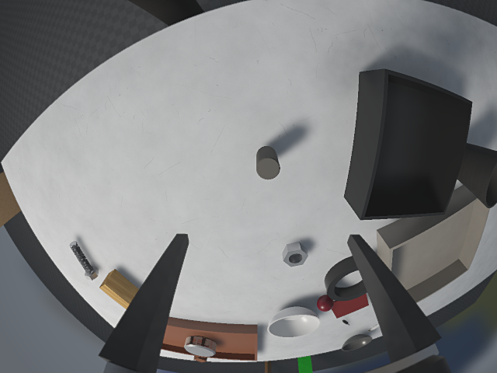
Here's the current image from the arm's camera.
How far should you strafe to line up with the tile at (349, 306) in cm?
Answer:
20.4 centimeters to the right.
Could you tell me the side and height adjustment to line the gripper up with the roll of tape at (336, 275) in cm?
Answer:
12.5 centimeters to the right; 17.6 centimeters down.
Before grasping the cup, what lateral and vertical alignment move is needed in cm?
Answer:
27.8 centimeters to the right; 2.9 centimeters up.
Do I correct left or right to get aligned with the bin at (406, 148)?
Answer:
Right.
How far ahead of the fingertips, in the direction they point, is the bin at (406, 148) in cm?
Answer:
Around 12.8 centimeters.
